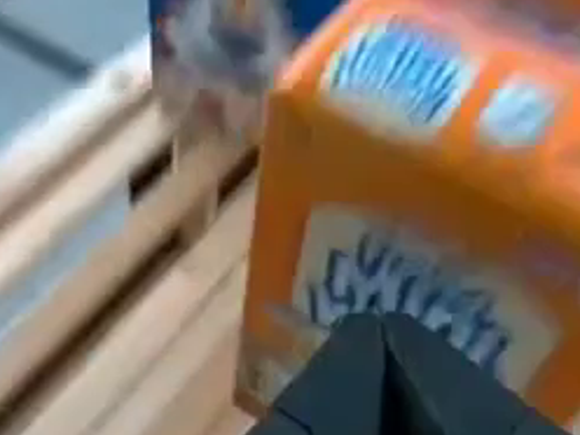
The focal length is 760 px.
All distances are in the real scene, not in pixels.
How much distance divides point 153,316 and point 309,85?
0.113 m

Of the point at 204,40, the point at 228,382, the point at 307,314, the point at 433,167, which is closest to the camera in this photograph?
the point at 433,167

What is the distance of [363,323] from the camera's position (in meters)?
0.099

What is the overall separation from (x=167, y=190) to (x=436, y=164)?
0.143m

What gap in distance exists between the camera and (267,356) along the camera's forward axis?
20.2cm

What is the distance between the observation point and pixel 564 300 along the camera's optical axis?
0.149 meters

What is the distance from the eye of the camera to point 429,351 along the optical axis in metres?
0.089

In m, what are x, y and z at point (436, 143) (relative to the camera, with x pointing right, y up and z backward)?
(0.028, 0.014, -0.144)

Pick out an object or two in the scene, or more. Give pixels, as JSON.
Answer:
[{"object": "orange boxes", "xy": [499, 211]}]

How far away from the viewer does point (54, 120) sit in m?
0.288

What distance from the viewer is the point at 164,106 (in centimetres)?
29.1

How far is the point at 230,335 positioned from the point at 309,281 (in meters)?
0.064

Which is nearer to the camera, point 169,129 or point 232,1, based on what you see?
point 232,1

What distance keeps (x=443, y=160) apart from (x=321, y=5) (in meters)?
0.102

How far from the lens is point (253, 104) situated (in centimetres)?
26.9

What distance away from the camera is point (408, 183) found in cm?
15.0

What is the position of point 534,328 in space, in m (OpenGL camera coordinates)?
(0.051, -0.023, -0.157)

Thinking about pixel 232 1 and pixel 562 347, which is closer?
pixel 562 347
